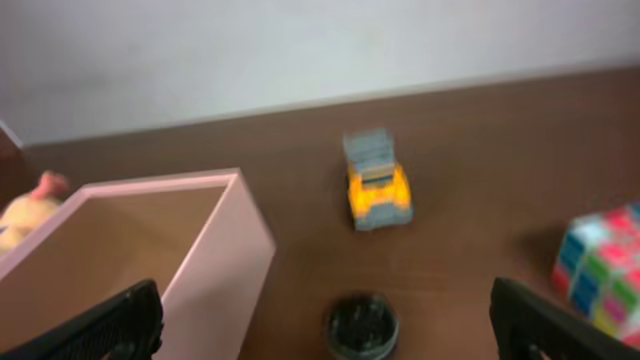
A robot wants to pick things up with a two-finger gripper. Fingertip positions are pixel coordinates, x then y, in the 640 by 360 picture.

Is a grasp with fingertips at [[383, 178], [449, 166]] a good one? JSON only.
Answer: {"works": false, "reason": "finger_hits_object"}

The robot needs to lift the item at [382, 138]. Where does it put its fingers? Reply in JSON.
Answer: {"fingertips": [[340, 183], [406, 171]]}

